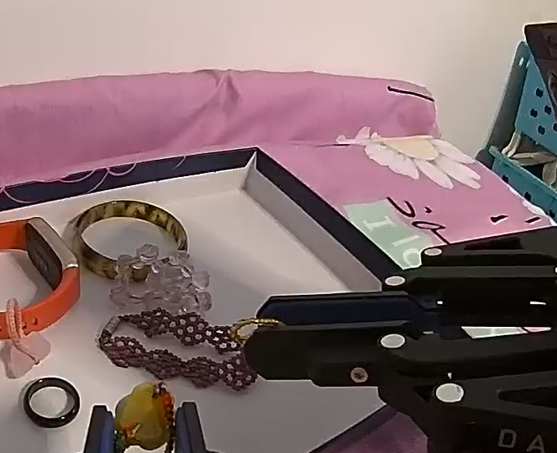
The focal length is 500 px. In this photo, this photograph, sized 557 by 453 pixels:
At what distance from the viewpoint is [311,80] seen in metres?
0.469

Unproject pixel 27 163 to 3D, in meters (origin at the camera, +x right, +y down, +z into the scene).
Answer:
(-0.163, -0.046, 0.303)

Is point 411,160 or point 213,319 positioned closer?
point 213,319

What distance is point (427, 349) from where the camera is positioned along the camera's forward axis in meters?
0.120

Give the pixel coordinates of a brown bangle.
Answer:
(127, 235)

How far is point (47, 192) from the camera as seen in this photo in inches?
9.29

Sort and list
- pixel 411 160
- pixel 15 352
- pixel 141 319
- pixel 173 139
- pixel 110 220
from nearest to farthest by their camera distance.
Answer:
pixel 15 352 → pixel 141 319 → pixel 110 220 → pixel 173 139 → pixel 411 160

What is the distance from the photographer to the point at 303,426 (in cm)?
19.5

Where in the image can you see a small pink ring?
(18, 328)

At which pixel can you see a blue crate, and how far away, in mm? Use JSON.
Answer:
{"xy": [536, 148], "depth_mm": 811}

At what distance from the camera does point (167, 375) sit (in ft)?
0.628

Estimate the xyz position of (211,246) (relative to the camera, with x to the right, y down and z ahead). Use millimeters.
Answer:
(-36, 11, 271)

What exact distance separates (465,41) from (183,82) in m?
0.456

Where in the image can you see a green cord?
(142,419)

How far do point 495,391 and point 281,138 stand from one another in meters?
0.373

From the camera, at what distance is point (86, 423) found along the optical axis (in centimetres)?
16.3

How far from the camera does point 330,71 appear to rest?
0.498 m

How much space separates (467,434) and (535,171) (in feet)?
2.796

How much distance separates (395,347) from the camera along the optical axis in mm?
126

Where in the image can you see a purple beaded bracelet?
(177,351)

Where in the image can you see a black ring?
(51, 401)

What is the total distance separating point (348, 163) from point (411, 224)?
8.4 centimetres

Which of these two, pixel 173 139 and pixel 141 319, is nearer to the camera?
pixel 141 319
